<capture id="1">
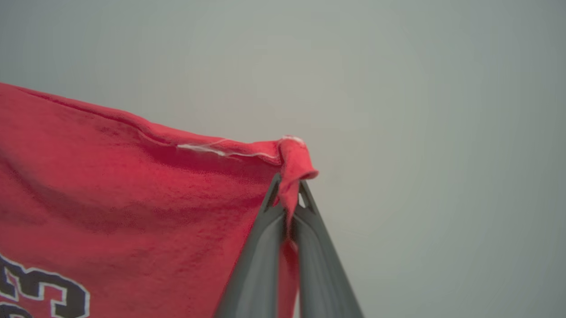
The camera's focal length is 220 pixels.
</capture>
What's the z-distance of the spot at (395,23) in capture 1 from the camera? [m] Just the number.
0.280
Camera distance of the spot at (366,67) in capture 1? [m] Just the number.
0.288
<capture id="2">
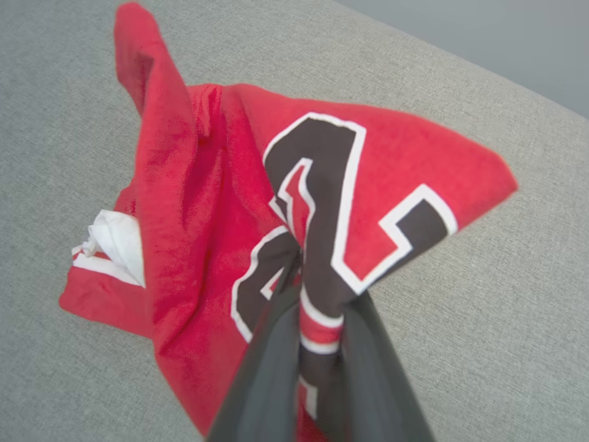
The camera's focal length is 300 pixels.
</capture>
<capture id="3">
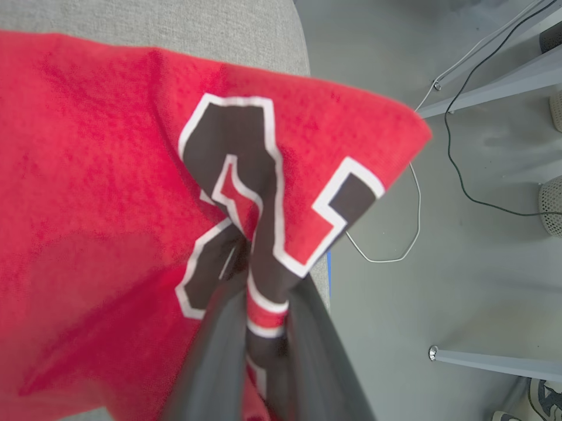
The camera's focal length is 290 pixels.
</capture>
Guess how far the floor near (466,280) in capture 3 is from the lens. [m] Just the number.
1.073
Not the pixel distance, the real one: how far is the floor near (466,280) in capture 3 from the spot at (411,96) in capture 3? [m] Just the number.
0.680
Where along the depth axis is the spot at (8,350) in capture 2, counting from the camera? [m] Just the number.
0.205
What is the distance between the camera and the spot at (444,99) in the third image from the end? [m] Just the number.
0.289
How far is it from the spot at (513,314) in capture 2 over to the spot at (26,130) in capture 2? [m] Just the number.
0.404
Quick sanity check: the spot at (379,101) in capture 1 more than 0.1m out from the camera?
Yes.
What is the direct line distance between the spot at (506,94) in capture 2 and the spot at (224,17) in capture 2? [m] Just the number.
0.295
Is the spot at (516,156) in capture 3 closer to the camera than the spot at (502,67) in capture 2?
No.
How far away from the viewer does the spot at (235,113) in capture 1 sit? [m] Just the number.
0.317
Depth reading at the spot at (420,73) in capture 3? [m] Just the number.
1.074
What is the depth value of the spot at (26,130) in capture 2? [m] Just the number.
0.245
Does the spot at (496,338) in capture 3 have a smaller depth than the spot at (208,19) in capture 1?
No.
